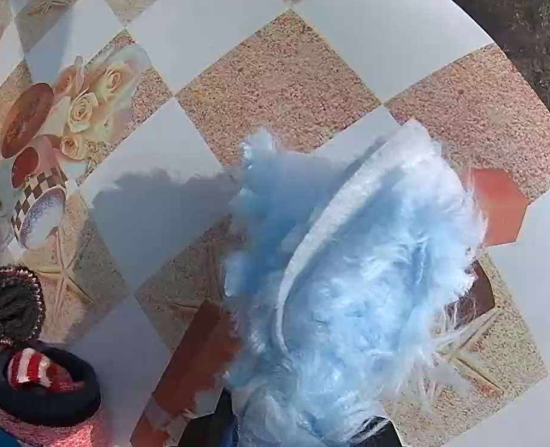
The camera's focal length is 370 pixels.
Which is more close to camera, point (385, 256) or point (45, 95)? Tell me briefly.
That would be point (385, 256).

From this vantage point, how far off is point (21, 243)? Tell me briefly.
Maybe 17.6 cm.

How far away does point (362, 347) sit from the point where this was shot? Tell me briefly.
Roughly 8.8 cm.

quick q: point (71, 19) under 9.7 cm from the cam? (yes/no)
no

